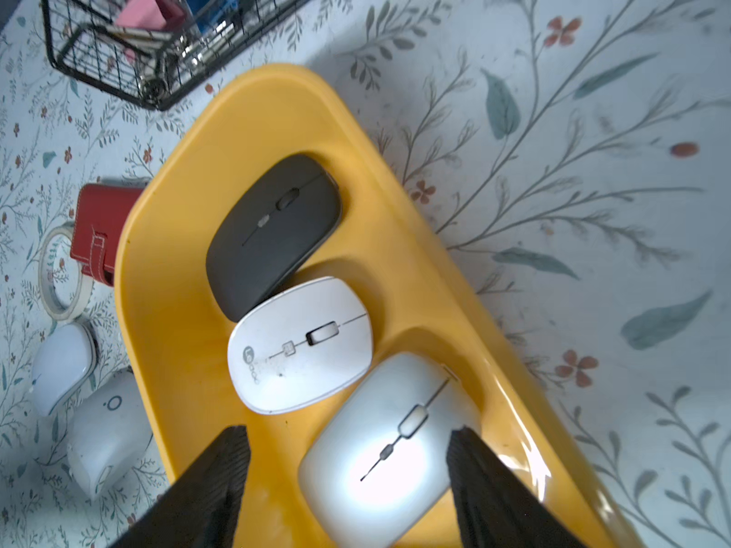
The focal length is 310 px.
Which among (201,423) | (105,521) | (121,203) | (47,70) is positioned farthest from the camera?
(47,70)

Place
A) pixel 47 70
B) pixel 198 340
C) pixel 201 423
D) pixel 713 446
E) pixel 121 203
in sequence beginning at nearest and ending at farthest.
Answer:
pixel 713 446, pixel 201 423, pixel 198 340, pixel 121 203, pixel 47 70

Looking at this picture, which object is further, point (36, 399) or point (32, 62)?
point (32, 62)

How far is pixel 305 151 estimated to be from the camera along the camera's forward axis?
18.0cm

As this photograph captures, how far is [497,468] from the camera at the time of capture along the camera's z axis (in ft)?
0.25

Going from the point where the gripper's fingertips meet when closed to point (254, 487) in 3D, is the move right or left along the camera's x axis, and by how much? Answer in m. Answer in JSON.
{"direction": "left", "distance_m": 0.057}

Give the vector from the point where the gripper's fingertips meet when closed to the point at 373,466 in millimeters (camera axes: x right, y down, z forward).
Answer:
(8, 33, 46)

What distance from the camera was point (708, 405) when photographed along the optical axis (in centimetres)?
12.4

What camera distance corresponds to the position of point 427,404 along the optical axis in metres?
0.14

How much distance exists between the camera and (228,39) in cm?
21.2

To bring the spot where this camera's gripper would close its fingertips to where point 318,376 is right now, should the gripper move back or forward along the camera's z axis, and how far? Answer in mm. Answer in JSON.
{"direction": "forward", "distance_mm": 61}

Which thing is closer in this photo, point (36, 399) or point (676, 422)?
point (676, 422)

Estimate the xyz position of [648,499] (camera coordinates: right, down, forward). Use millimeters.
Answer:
(112, 84, 130)

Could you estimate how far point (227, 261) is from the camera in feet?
0.62

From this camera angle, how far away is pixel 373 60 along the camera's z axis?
177 millimetres

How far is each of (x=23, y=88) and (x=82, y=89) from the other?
0.472 feet

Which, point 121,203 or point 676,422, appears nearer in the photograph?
point 676,422

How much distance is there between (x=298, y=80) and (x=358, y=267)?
0.301 ft

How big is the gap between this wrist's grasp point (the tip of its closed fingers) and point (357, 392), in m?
0.06

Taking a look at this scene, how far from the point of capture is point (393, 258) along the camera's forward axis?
169 mm

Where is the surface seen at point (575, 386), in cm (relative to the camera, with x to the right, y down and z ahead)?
(9.1, 4.6, 14.0)

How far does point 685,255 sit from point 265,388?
19.3 cm

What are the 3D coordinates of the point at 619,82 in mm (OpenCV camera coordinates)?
(107, -76, 134)

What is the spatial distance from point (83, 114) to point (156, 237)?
0.25 meters

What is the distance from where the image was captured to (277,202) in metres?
0.17

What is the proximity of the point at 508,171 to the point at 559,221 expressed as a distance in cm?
3.1

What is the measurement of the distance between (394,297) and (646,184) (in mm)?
116
